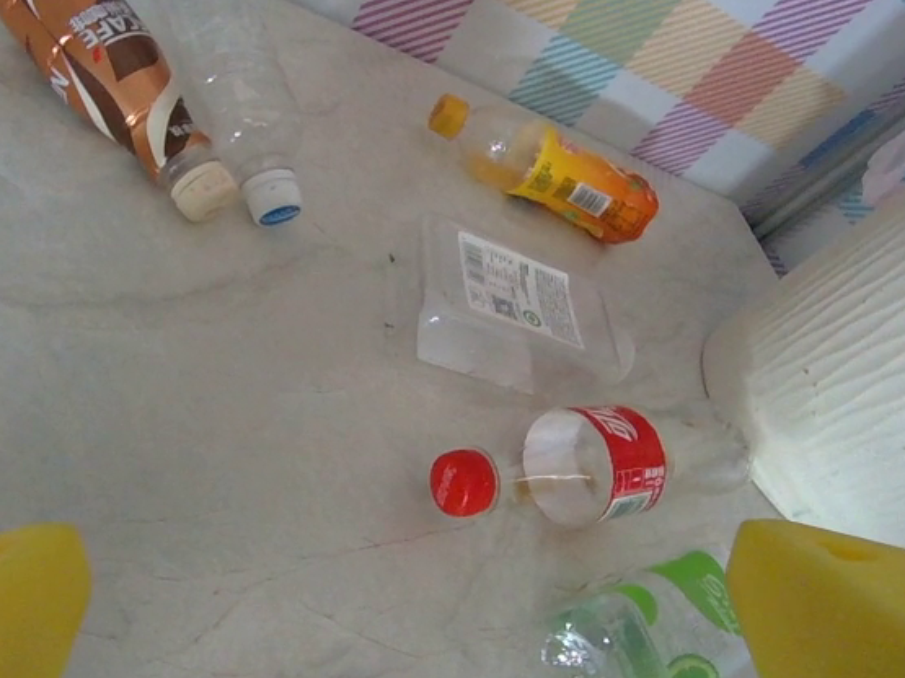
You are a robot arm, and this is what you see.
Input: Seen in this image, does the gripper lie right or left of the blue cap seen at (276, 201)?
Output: Right.
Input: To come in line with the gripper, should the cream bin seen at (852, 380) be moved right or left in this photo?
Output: Left.
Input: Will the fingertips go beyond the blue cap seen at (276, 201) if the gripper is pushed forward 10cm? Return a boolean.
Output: False
